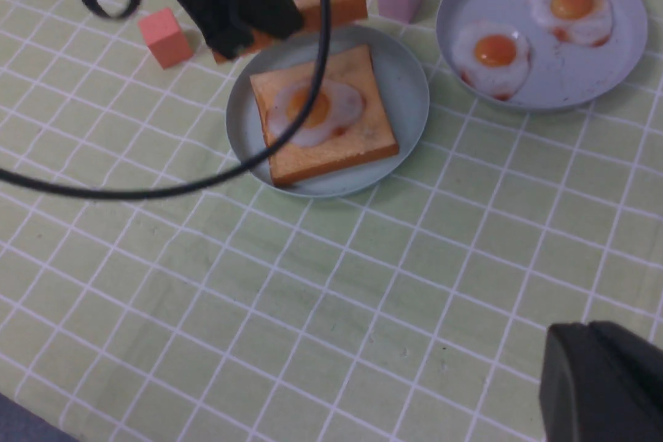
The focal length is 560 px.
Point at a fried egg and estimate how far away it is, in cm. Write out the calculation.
Position in the image: (489, 46)
Opposite edges: (455, 42), (528, 72)
Apparent span = √((528 - 455)² + (72 - 42)²) = 79 px
Real span ≈ 7.5 cm
Distance from the camera = focal length · real span / apparent span = 560 · 7.5 / 79 = 53.2 cm
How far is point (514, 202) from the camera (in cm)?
46.5
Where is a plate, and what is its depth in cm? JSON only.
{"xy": [399, 74], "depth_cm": 52.7}
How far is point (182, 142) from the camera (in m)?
0.540
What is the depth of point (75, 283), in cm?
49.5
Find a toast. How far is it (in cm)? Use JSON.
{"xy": [364, 145], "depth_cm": 48.5}
